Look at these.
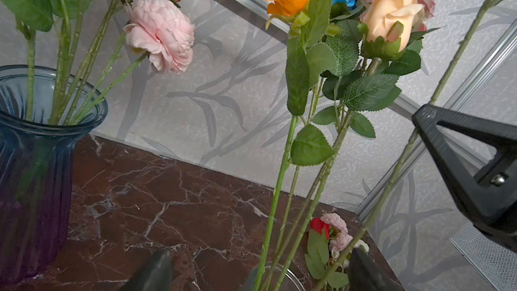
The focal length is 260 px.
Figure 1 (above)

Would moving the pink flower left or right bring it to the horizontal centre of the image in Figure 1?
right
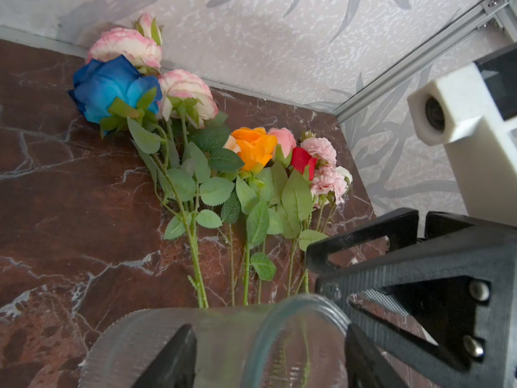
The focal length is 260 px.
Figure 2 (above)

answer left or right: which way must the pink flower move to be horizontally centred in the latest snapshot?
right
